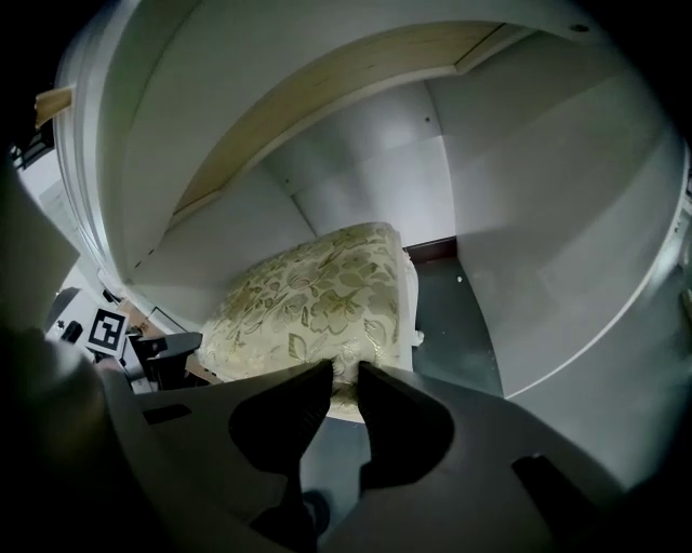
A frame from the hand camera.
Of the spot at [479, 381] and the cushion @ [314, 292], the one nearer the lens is the cushion @ [314, 292].
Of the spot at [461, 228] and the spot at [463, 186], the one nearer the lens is the spot at [463, 186].
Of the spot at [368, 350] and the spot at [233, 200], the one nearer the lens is the spot at [368, 350].
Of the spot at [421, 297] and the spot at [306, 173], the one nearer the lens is the spot at [306, 173].
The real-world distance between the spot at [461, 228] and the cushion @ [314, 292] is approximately 26 inches.
